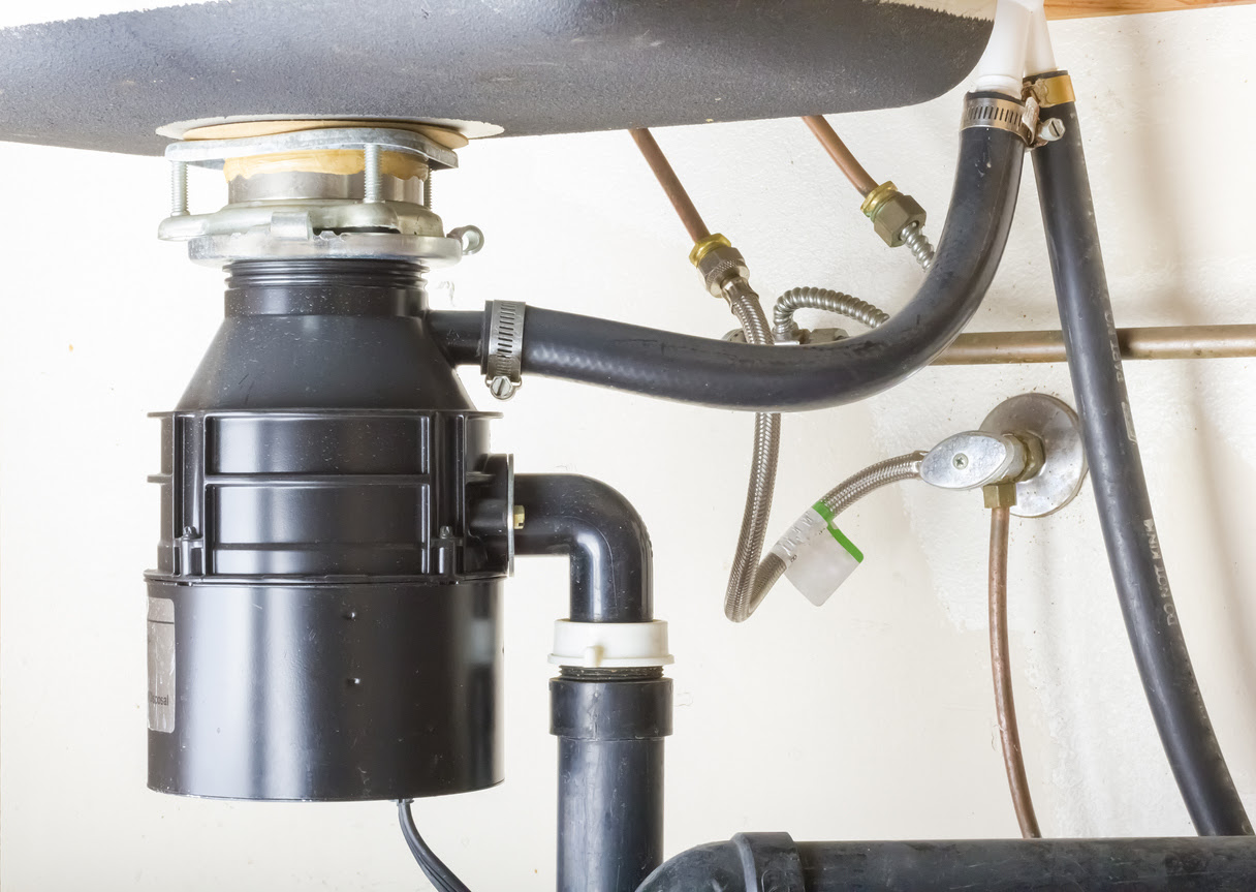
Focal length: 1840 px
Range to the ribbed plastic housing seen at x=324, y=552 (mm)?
792 mm
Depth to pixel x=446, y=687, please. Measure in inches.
31.8 in
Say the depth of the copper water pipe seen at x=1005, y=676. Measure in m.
1.037 m
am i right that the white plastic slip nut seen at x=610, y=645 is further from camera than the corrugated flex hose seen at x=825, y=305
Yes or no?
no
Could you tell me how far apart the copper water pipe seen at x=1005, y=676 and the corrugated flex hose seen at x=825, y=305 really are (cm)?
23.2 cm
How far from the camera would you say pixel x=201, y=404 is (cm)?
81.3 cm
